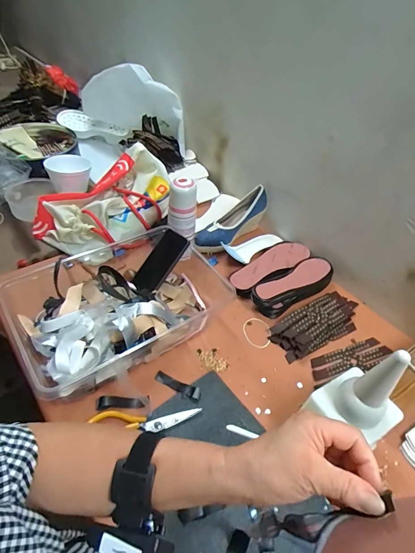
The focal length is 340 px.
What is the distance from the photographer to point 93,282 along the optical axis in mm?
649

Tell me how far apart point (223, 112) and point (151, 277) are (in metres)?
0.477

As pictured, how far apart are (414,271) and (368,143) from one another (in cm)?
27.2

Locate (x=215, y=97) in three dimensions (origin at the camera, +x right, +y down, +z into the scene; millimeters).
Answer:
(20, -448, 852)

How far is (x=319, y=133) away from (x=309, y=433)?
2.238ft

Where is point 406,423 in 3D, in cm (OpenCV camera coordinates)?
(34.8, 25.8, 59.6)

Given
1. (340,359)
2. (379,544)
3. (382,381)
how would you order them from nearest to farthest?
(379,544) < (382,381) < (340,359)

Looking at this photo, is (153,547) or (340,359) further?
(340,359)

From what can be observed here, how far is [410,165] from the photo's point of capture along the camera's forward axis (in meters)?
0.623

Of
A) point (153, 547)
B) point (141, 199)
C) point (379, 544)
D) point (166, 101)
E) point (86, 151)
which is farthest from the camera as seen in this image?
point (86, 151)

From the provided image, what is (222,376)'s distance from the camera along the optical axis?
0.646 metres

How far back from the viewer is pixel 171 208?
749 millimetres

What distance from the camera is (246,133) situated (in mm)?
901

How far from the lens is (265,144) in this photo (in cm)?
90.1

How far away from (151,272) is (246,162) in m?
0.450

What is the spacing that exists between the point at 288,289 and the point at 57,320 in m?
0.470

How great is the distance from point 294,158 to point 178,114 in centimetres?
39.6

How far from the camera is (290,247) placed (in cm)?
88.6

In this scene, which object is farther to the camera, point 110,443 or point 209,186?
point 209,186

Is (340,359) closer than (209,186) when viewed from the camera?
Yes

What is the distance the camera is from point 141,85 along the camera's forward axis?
3.305 feet

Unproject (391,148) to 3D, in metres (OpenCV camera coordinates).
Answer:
(0.341, -0.238, 0.631)

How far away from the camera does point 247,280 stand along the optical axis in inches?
30.98
